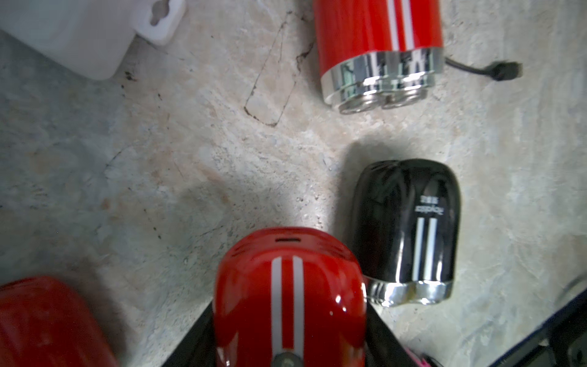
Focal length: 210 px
Input: How do the spot at pixel [79, 123] and the spot at pixel [502, 126] compare, which is closer to the camera?
Output: spot at pixel [79, 123]
Input: How do the spot at pixel [383, 121] and the spot at pixel [374, 81] compare, which is closer to the camera?
Output: spot at pixel [374, 81]
Input: How do the spot at pixel [96, 64] and the spot at pixel [386, 168] compare, which is closer to the camera?
Output: spot at pixel [96, 64]
Input: Find the depth of the spot at pixel [108, 241]. I need it in millimetres.
Output: 101
